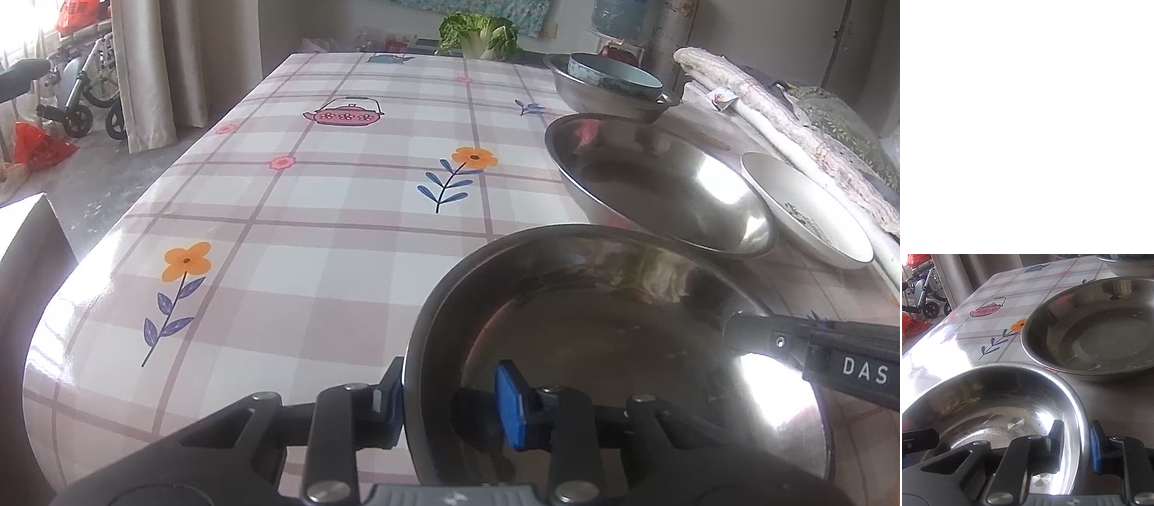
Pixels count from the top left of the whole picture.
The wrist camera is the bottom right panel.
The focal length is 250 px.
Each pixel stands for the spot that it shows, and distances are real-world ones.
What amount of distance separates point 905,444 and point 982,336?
0.769 ft

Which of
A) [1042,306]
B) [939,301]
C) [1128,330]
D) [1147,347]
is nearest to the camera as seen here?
[1147,347]

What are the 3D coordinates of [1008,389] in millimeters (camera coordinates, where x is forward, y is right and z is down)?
(205, -16, 8)

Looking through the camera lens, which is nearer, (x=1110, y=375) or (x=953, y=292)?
(x=1110, y=375)

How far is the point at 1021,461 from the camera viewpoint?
79mm

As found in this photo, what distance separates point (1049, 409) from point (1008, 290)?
0.39 metres

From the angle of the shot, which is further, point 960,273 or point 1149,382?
point 960,273

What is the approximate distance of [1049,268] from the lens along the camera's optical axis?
1.792 feet

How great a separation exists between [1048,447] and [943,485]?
0.155ft

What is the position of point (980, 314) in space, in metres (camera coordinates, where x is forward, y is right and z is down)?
(0.450, -0.092, -0.121)

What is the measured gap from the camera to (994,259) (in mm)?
1736

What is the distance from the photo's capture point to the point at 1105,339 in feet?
0.84

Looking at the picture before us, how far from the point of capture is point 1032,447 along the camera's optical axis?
0.09 m

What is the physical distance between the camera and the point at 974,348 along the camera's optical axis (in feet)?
1.15

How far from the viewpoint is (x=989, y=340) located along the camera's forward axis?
0.35 metres

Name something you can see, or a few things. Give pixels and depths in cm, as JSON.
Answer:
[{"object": "wide steel basin", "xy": [1113, 327], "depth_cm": 26.9}]

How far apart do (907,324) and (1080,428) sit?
2.24m

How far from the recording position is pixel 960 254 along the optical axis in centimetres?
152.3
